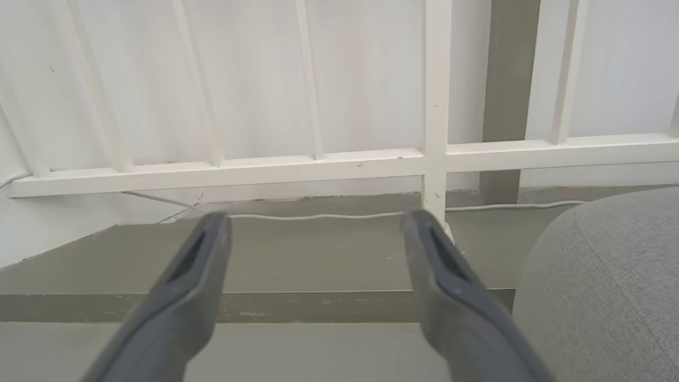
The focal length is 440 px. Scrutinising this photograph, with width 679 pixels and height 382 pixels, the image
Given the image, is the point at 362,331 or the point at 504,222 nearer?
the point at 362,331

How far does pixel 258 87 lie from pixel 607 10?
679mm

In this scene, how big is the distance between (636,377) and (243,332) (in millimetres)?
594

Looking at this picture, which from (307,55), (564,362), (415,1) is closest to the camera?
(564,362)

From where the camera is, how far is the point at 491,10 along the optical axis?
2.888ft

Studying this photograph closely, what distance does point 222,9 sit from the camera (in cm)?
88.4

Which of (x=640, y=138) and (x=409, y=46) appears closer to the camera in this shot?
(x=640, y=138)

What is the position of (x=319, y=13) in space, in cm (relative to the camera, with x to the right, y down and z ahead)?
(-4.1, -36.2, 88.3)

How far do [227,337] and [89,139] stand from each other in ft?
1.74

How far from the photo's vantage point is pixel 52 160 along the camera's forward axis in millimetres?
860

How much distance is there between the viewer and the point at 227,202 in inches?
40.90

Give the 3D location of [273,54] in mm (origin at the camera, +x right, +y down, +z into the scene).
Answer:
(-140, -294, 925)

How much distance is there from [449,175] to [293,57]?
434 millimetres

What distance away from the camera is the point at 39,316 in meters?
0.81

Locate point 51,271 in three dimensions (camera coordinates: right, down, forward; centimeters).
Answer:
(-59.4, 16.8, 84.4)

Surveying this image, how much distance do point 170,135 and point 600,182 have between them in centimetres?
96.9

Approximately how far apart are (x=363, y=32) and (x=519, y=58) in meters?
0.30

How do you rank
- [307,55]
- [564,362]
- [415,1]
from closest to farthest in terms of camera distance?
[564,362] → [307,55] → [415,1]

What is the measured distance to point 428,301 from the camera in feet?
0.29

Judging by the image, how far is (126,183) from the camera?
804 millimetres

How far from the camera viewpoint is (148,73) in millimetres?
953

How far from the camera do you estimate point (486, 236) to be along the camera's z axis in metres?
0.83

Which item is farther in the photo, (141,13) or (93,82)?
(141,13)
